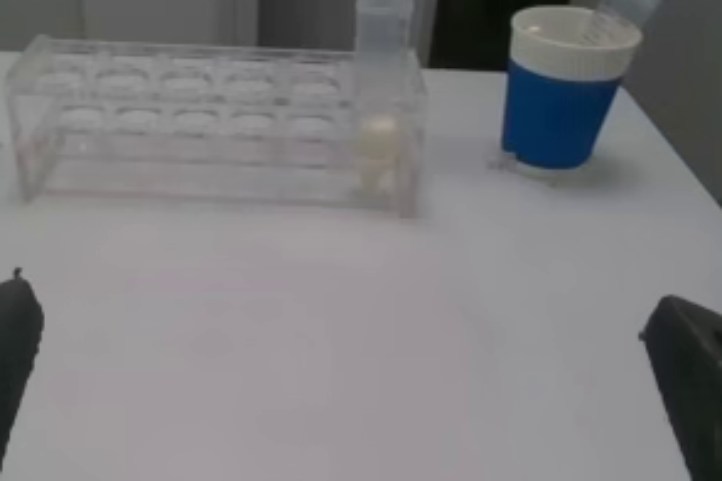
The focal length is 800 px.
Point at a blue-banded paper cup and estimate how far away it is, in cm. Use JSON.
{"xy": [573, 50], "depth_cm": 46.2}
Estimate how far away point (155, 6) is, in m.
1.184
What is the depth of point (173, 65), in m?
0.493
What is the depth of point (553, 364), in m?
0.379
